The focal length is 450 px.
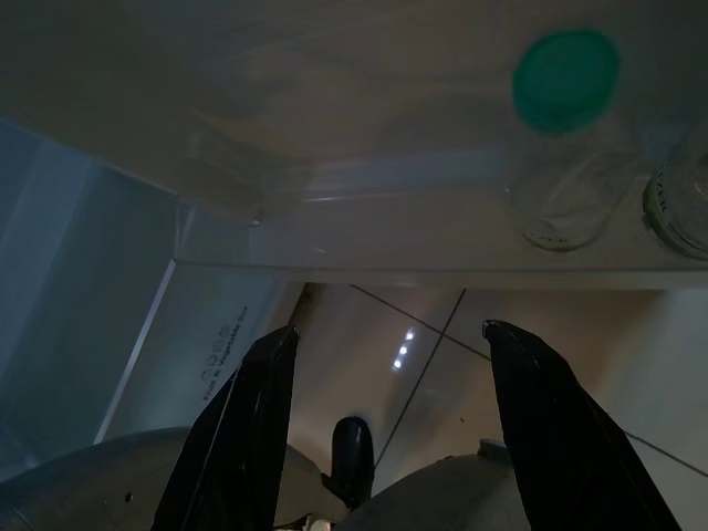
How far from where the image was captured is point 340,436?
2.341 feet

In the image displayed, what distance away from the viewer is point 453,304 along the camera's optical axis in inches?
27.20

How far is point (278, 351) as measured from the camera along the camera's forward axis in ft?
0.309

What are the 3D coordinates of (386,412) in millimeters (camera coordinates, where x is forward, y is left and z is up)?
(699, -51, -241)

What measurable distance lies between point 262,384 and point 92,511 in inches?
10.35

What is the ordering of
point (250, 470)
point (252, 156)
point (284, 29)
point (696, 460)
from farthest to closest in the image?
point (696, 460)
point (252, 156)
point (284, 29)
point (250, 470)

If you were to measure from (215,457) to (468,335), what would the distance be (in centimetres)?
63.1

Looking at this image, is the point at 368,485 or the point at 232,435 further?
the point at 368,485

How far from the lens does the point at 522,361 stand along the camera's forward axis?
3.65 inches

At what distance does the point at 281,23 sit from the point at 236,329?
0.567 m

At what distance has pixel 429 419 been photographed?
0.672 m

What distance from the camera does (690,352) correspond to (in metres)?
0.554

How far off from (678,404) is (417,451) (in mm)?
349

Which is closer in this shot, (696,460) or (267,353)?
(267,353)

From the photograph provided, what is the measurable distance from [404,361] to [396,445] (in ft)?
0.422

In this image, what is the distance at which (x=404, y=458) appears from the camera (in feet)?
2.230

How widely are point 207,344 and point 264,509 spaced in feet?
2.079

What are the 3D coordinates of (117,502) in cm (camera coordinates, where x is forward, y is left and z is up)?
(28.0, 15.0, -15.5)

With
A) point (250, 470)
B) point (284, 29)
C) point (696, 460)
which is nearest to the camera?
point (250, 470)

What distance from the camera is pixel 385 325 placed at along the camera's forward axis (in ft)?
2.368

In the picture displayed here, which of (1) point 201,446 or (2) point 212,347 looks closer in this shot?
(1) point 201,446

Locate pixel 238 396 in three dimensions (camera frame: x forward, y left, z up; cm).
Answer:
(8.2, 2.1, -2.6)

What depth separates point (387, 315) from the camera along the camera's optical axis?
2.374 feet
